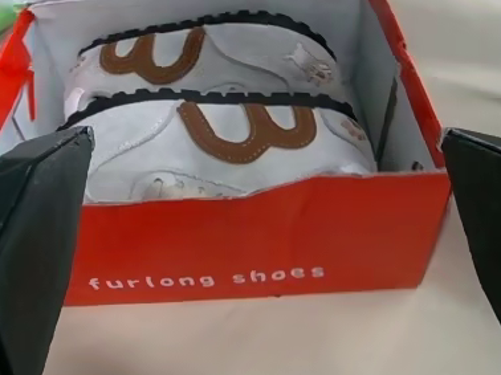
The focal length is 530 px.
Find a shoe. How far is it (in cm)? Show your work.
Location: (244, 52)
Edge pixels: (73, 68), (333, 54)
Apparent size = √((333 - 73)² + (68 - 54)²) = 260 px
Actual size ≈ 13.3 cm
Depth = focal length × actual size / apparent size = 530 × 13.3 / 260 = 27.1 cm
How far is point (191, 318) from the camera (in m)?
0.222
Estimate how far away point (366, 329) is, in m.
0.209
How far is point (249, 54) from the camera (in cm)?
26.1
